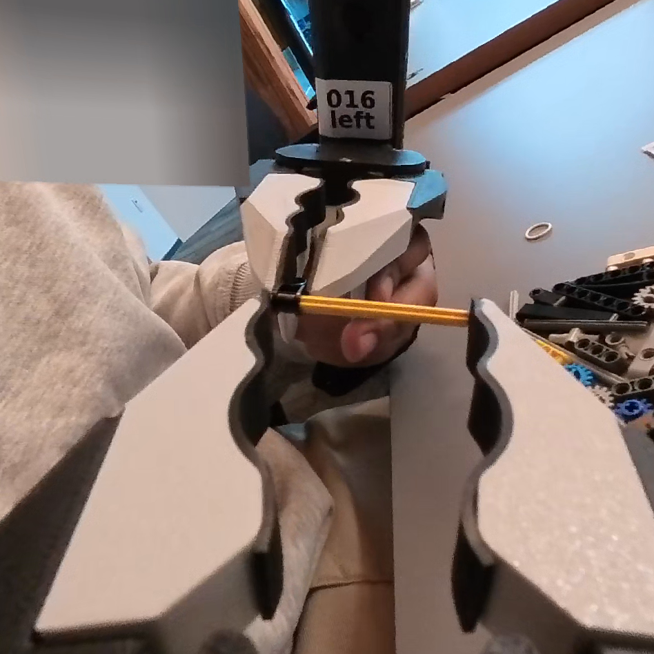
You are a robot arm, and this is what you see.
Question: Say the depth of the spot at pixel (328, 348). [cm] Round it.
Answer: 27

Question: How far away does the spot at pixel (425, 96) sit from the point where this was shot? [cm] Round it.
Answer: 76

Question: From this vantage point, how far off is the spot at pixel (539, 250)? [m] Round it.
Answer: 0.33

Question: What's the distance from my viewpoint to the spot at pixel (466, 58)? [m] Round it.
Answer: 0.74

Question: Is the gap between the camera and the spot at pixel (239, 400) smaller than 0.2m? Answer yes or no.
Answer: yes

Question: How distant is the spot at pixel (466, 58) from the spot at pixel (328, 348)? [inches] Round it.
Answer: 25

